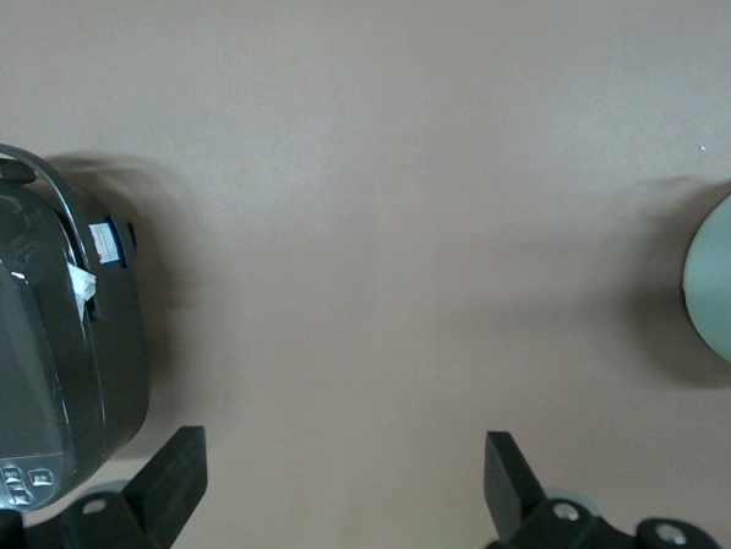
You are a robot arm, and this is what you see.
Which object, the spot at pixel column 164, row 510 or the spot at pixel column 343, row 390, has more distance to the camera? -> the spot at pixel column 343, row 390
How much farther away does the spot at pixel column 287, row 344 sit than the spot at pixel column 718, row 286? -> 12.7 cm
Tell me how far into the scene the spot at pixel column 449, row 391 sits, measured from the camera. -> 62.5 cm
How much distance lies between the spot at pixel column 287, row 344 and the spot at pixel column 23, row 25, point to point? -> 50.8 cm
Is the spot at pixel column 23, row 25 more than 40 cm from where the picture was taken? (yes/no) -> yes
